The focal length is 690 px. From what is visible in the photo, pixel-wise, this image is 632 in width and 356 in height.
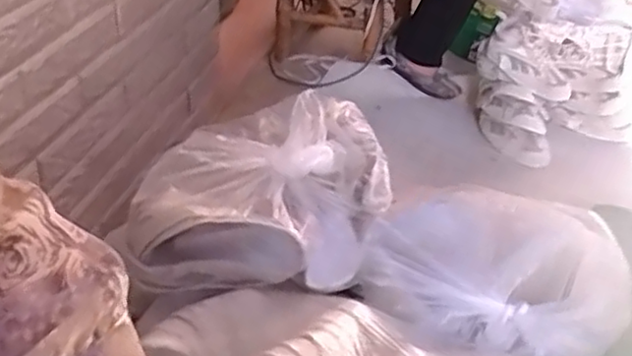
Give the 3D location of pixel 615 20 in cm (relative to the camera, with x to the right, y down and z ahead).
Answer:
(81.7, -43.1, 188.6)

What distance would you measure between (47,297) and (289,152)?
2.239 ft

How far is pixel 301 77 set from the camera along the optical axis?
184.1cm

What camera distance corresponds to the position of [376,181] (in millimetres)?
987

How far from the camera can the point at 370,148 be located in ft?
3.32

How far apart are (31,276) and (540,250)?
2.322ft

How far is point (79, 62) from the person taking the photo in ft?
3.19

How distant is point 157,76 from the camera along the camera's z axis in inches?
48.82

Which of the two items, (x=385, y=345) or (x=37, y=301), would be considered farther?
(x=385, y=345)

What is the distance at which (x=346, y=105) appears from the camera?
104.9cm

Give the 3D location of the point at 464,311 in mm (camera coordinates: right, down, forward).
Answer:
(193, 172, 919)

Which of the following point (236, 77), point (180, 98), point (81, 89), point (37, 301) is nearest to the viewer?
point (37, 301)

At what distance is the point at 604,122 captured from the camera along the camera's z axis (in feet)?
5.40

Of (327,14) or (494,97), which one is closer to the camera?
(494,97)

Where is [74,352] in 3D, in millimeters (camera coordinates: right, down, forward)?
(-85, 61, 247)

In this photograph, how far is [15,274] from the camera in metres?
0.26

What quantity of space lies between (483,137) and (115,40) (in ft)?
2.86

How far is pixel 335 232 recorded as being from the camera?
37.60 inches

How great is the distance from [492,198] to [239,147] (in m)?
0.34

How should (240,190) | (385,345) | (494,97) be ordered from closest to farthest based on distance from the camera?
(385,345) → (240,190) → (494,97)

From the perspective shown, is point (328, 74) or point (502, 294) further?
point (328, 74)

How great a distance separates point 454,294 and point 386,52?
930 millimetres

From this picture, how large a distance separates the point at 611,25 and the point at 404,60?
2.019ft
